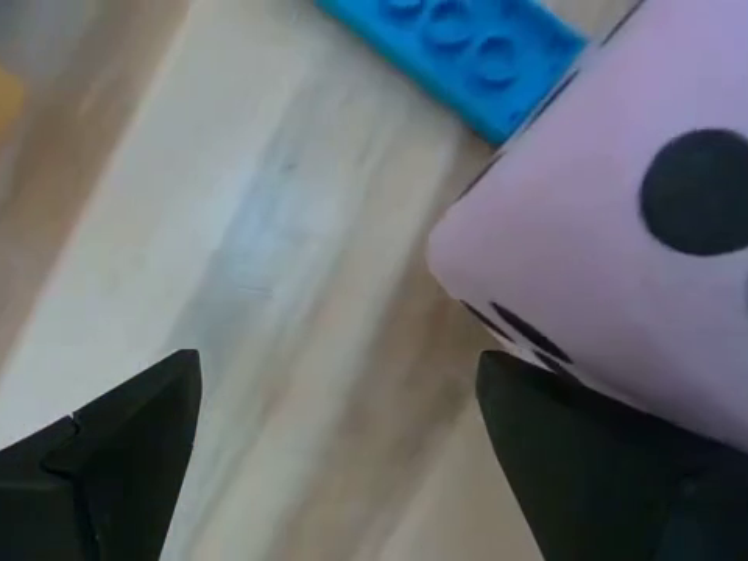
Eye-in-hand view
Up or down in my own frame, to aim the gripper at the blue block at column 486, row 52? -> up
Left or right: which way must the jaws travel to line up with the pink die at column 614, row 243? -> right
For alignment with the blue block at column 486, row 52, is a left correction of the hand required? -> no
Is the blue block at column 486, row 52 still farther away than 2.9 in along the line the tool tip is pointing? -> no
